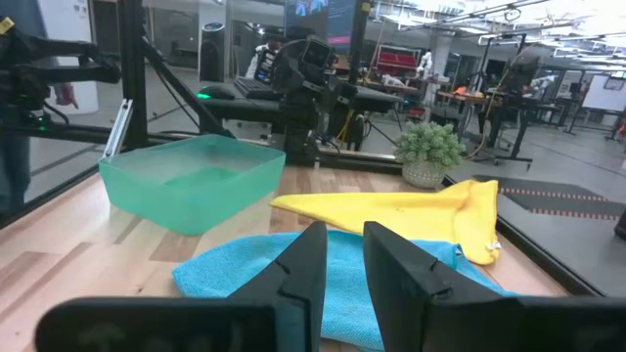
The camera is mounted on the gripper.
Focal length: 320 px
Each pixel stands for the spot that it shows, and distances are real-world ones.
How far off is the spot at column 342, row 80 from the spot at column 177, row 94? 37.8 centimetres
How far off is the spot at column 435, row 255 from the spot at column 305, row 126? 42.8 centimetres
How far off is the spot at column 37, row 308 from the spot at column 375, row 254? 33.8 centimetres
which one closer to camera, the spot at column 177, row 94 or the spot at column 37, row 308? The spot at column 37, row 308
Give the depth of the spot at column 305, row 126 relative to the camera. 74.2 centimetres
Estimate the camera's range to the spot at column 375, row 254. 9.4 centimetres
